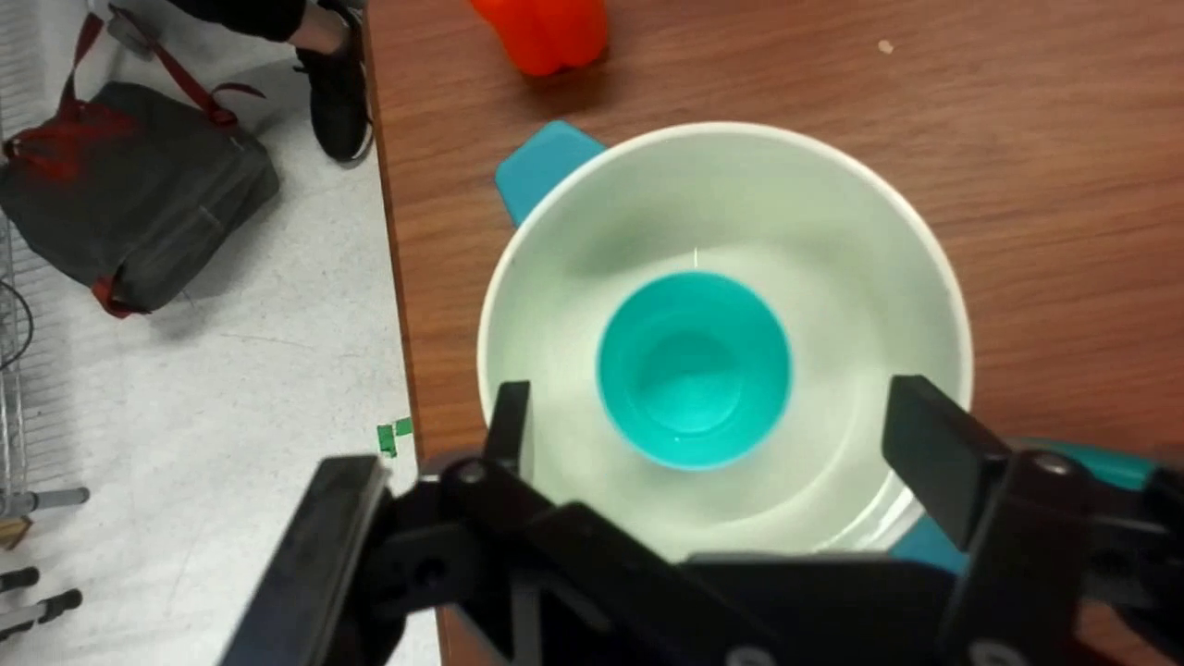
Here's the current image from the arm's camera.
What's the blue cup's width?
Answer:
61 mm.
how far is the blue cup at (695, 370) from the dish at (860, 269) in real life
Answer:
60 mm.
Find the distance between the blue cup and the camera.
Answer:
223 mm.
